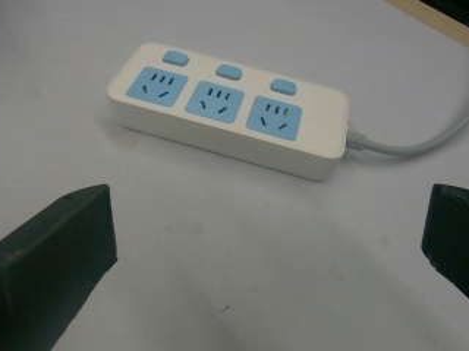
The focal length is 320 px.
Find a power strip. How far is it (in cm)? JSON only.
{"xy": [229, 110], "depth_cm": 21.4}
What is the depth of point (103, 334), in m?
0.16
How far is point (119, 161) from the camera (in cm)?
21.8
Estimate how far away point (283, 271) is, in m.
0.19
